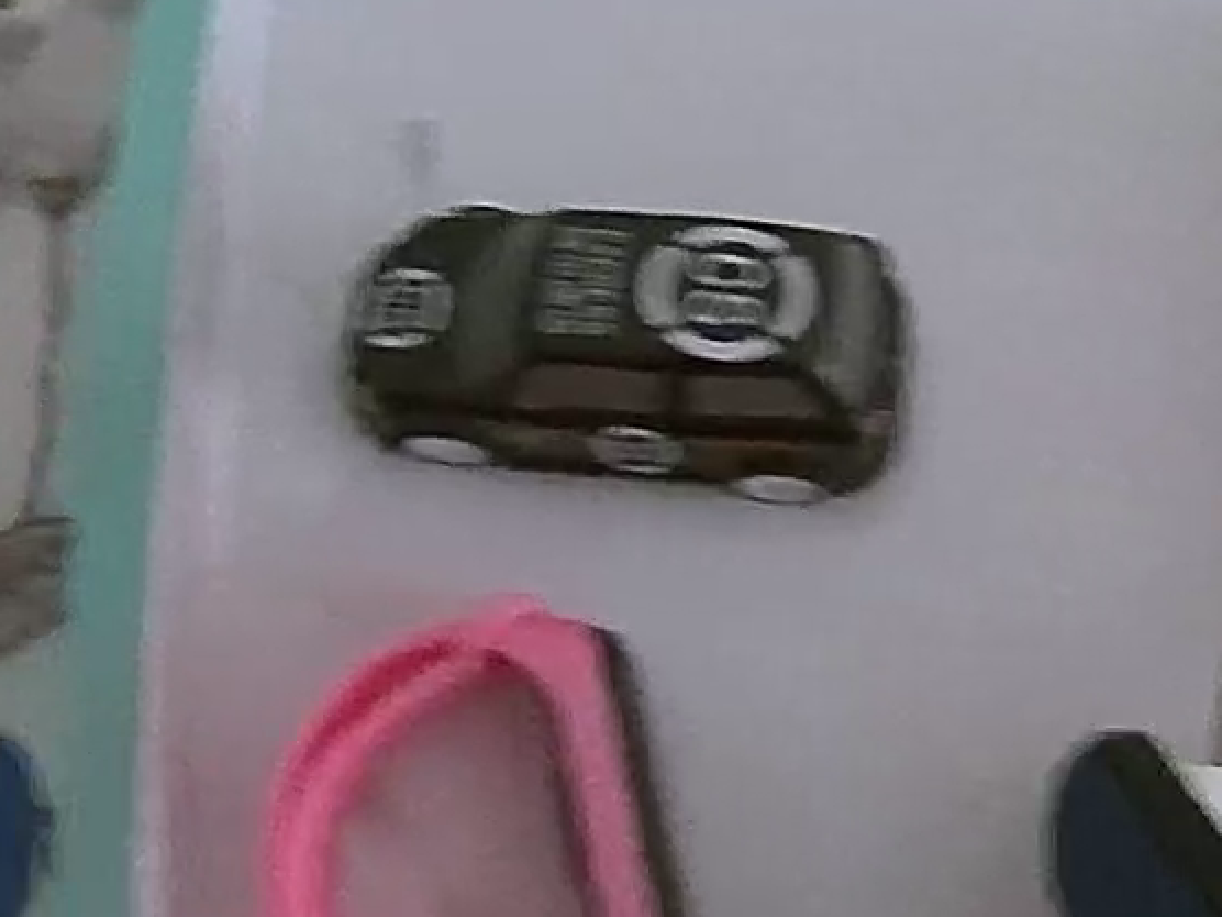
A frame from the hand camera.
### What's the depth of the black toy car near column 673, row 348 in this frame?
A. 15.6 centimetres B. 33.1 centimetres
A

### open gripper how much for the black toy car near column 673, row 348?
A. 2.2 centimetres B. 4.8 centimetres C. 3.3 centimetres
C

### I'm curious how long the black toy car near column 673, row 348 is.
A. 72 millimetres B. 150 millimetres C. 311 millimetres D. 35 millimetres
A

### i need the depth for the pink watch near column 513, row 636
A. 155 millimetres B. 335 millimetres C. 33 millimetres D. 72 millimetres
A

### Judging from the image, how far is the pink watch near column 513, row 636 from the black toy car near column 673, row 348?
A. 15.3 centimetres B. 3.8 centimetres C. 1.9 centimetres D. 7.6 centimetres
B

